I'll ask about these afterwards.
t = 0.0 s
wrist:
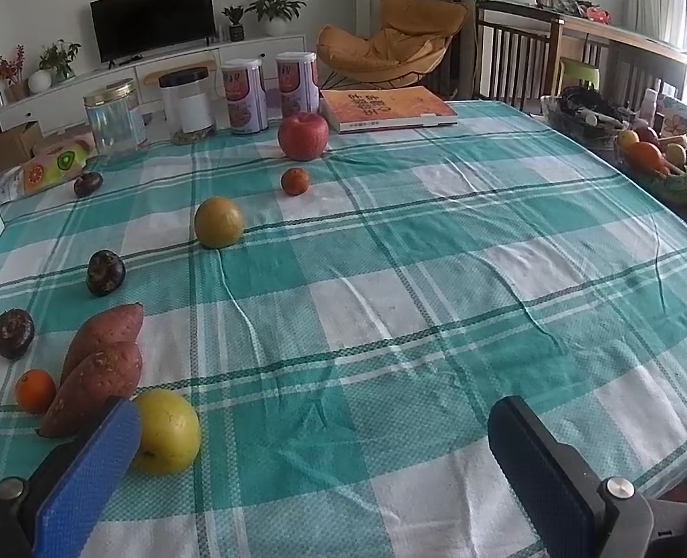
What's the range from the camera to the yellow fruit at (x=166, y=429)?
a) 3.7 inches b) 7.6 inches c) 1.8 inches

b

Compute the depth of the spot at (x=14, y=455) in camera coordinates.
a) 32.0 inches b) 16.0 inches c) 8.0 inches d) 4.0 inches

c

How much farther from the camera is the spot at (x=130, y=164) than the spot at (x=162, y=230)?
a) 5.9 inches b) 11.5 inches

a

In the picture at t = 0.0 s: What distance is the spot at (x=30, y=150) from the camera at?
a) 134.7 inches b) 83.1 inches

b

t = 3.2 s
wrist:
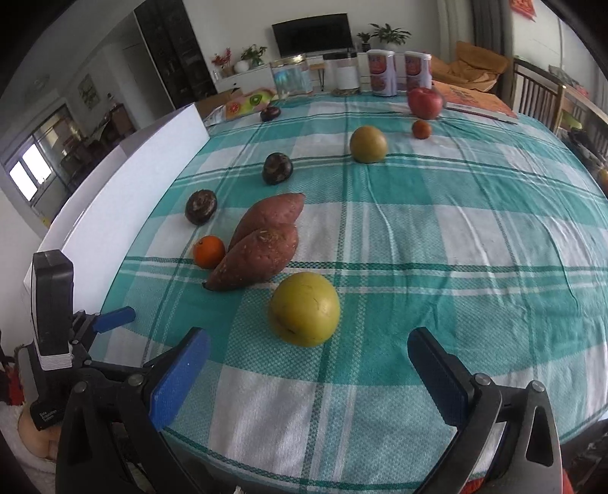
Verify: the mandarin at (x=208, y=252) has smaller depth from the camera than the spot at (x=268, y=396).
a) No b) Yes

a

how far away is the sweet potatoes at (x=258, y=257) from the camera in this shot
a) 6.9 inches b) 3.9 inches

a

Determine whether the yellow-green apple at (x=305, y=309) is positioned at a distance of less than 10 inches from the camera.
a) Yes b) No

a

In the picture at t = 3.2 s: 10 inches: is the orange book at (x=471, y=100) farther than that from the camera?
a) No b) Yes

b

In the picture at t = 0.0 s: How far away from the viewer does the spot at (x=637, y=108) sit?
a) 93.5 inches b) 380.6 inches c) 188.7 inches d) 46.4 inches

a

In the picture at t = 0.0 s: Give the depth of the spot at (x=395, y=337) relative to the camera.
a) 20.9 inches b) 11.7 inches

b

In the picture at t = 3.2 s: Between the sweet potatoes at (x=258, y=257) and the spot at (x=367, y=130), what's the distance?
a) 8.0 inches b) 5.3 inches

a

